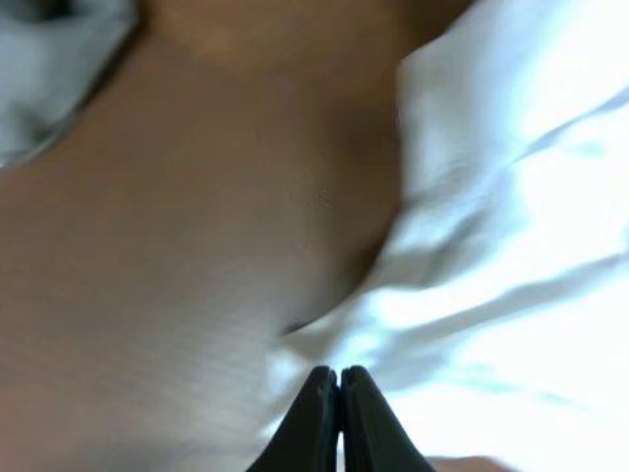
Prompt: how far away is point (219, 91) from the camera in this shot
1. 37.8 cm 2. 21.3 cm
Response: 2.

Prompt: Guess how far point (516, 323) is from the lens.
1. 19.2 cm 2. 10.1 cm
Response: 1.

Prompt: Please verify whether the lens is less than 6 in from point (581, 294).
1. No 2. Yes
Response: 1.

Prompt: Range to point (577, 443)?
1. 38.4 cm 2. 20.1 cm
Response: 2.

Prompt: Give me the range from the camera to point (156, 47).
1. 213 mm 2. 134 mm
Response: 1.

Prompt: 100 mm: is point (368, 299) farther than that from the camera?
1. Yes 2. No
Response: 1.

